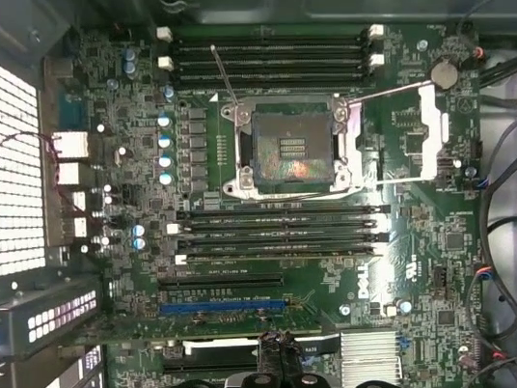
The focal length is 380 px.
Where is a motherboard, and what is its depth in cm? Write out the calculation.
Pixel: (285, 168)
Endpoints: (104, 215), (476, 215)
Apparent span = 476 - 104 = 372 px
Physical span ~ 27.5 cm
Distance = focal length * physical span / apparent span = 380 * 27.5 / 372 = 28.1 cm
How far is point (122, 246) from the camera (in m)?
0.276
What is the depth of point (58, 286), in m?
0.228
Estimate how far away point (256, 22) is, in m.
0.272
